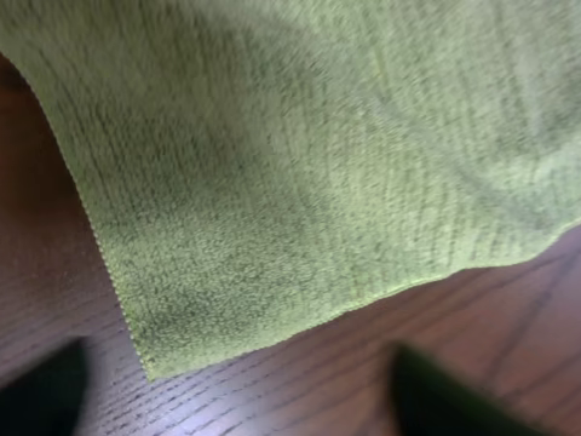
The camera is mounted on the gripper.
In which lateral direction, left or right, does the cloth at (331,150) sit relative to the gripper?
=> right
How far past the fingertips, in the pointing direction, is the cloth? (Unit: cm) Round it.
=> 9
